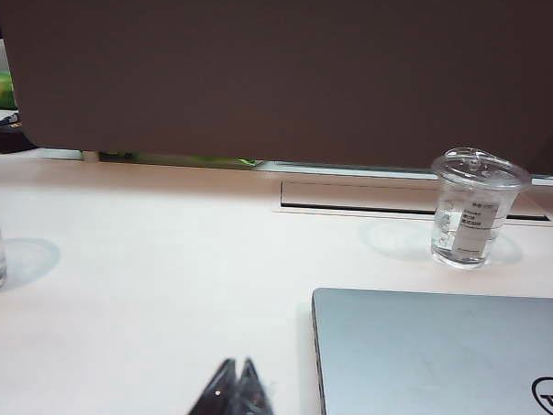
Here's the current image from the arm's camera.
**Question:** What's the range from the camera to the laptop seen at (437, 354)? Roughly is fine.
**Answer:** ~307 mm

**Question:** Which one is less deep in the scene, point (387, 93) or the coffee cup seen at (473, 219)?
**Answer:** the coffee cup seen at (473, 219)

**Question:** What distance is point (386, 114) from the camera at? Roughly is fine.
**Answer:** ~643 mm

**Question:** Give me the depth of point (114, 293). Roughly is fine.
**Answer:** ~386 mm

